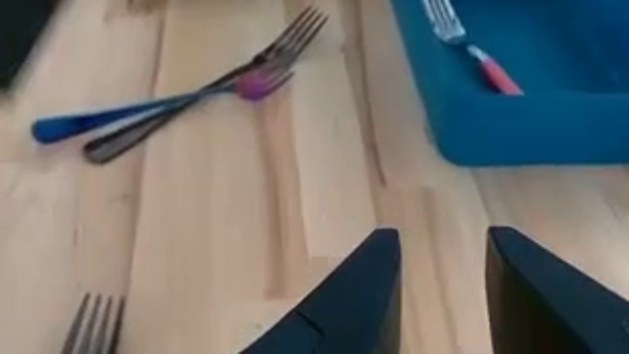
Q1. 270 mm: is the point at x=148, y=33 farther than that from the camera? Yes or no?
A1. Yes.

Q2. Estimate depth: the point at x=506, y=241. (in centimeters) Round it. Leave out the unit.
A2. 10

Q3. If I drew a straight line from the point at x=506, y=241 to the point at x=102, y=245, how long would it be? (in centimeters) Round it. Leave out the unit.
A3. 31

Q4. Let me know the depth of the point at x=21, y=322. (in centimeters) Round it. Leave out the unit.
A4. 33

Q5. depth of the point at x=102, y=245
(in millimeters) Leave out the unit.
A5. 368

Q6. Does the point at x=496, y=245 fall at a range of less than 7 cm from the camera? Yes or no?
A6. No.

